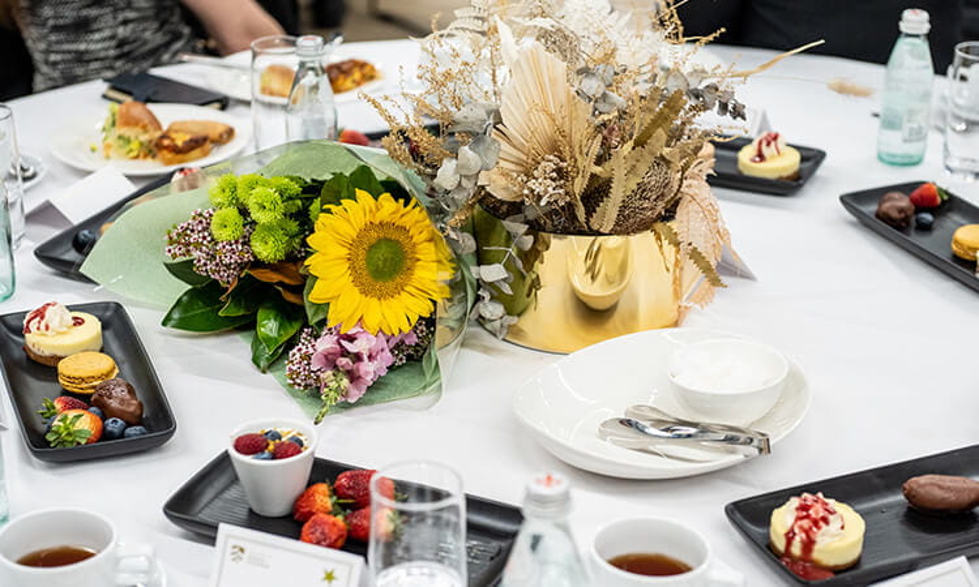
the plastic water bottle seen at column 907, row 94 camera distance: 208 cm
larger by longest dimension, the plastic water bottle seen at column 907, row 94 vs the white plate seen at column 625, row 386: the white plate
est. length of the plate of food in background seen at column 149, row 138: 24 cm
the white bowl seen at column 729, row 378 width, estimated: 10 cm
the plastic water bottle seen at column 907, row 94 width across: 6 cm
